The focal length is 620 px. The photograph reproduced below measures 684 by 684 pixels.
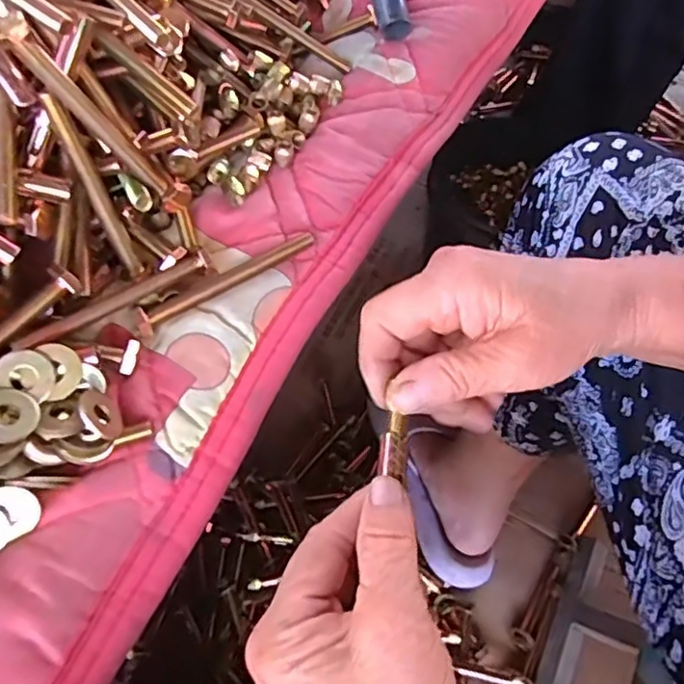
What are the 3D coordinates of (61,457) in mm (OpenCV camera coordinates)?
(-118, 47, 272)

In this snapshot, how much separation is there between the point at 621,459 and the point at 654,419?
3.6 centimetres

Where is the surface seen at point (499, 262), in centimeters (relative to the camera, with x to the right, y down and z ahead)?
(6.4, -3.3, 24.7)

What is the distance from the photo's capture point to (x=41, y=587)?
26.4 cm

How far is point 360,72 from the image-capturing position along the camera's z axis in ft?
1.358

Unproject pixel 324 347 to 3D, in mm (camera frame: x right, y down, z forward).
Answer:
(-23, 4, 821)

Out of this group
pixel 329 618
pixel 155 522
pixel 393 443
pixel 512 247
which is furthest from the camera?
pixel 512 247

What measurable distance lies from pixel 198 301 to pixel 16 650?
0.163 metres

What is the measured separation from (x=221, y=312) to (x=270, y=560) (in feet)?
1.306

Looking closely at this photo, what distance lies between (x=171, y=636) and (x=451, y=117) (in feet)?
1.807

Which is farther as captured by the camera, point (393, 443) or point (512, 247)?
point (512, 247)

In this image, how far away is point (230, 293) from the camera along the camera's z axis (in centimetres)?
32.6

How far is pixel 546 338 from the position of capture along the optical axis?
0.237 metres

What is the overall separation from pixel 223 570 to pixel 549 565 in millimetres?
349

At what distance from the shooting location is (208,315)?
0.319 meters

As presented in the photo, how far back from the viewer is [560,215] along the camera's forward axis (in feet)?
1.375

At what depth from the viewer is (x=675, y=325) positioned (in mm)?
253

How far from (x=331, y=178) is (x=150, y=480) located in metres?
0.195

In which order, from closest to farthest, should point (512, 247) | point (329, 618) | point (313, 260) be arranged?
point (329, 618), point (313, 260), point (512, 247)

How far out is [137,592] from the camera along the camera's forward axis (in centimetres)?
28.0

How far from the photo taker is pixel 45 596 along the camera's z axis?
263 millimetres

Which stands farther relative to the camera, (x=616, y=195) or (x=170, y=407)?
(x=616, y=195)
